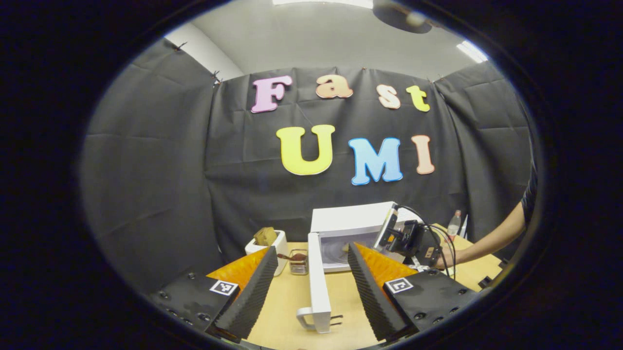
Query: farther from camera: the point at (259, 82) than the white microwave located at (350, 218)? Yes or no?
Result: yes
